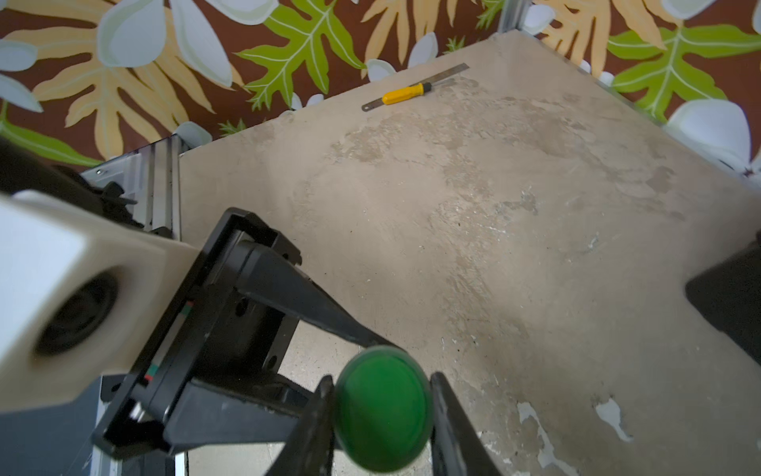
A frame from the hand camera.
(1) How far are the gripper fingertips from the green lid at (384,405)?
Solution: 0.4 in
